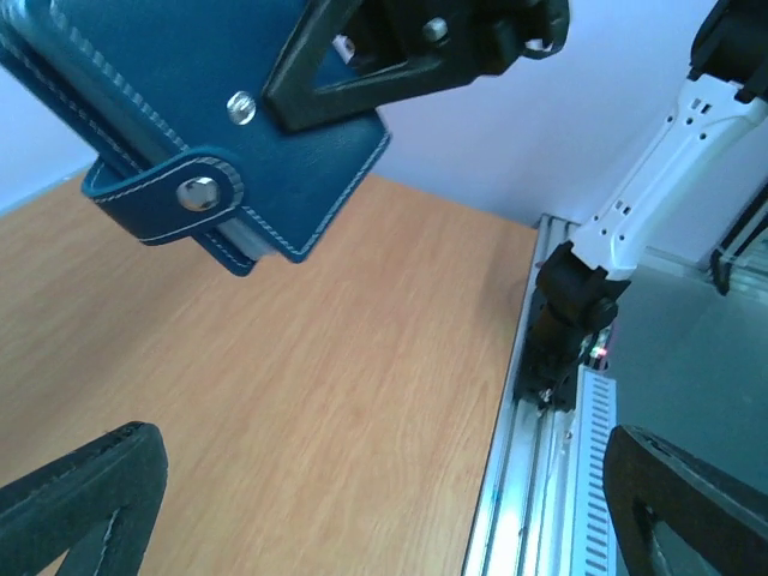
EE-frame vertical error the small silver snap at (198, 192) ... 0.037 meters up
the small silver snap at (198, 192) horizontal side vs hand ... Left
the card holder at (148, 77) sideways correction ... 0.062 meters left
fingertip approach distance the small silver snap at (198, 192) ... 0.059 meters
gripper advance to level with the card holder ... 0.061 meters
